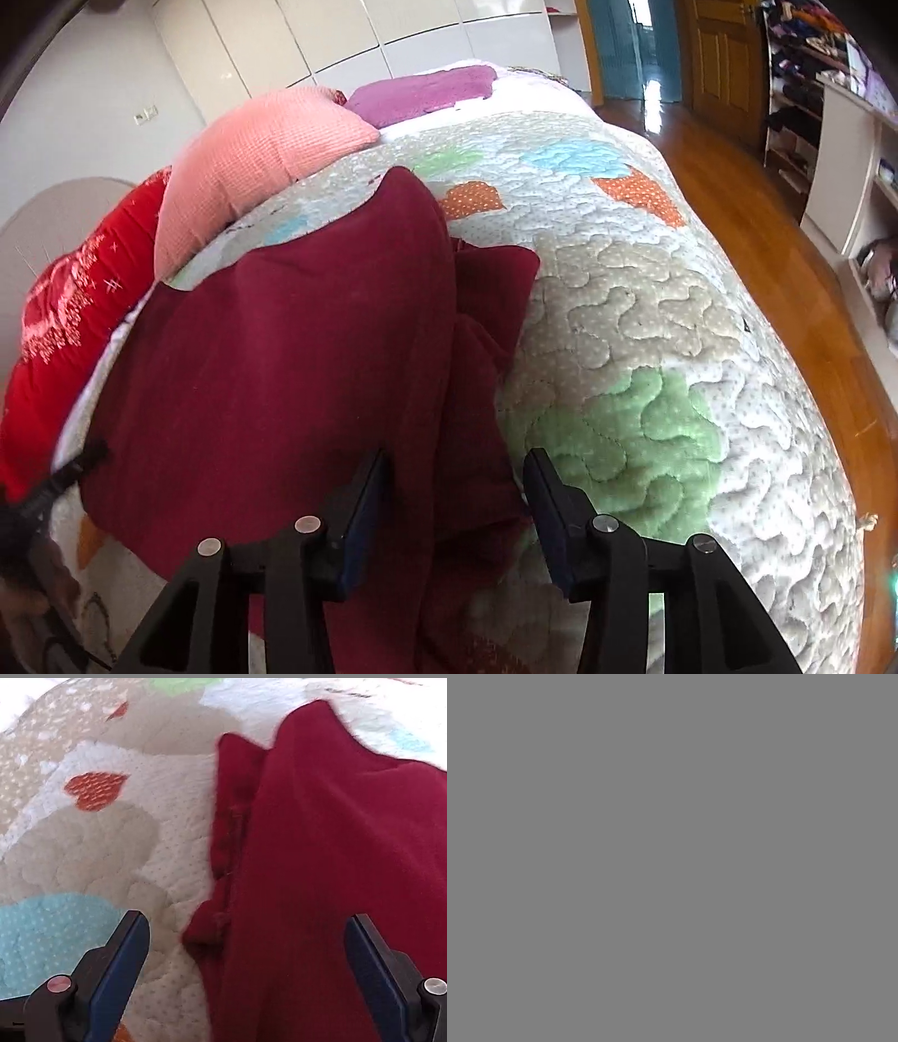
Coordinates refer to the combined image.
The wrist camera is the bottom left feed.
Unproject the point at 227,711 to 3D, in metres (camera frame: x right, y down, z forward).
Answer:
(0.002, -0.140, 0.298)

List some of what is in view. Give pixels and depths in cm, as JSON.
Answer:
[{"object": "dark red garment", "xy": [404, 873], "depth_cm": 15.9}, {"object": "patchwork quilt", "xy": [30, 829], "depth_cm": 19.6}]

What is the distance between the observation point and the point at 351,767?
0.690 feet

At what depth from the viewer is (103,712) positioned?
28.5 centimetres

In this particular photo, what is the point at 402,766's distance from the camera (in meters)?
0.220

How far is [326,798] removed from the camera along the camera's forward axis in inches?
7.08

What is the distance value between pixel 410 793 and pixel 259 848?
126mm

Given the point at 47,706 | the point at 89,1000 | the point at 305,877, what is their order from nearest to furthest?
1. the point at 89,1000
2. the point at 305,877
3. the point at 47,706

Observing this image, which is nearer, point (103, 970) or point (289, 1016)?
point (103, 970)

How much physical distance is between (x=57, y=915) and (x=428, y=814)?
0.769 ft

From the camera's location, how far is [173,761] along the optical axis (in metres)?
0.248

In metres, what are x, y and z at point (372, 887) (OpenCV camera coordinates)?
(0.072, 0.014, 0.153)

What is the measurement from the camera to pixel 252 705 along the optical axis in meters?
0.308

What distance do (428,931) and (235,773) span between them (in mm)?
140

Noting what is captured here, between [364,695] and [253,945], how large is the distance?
0.368m

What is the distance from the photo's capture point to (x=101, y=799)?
0.712 feet

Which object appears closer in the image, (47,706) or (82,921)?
(82,921)

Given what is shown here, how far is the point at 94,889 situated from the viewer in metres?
0.176
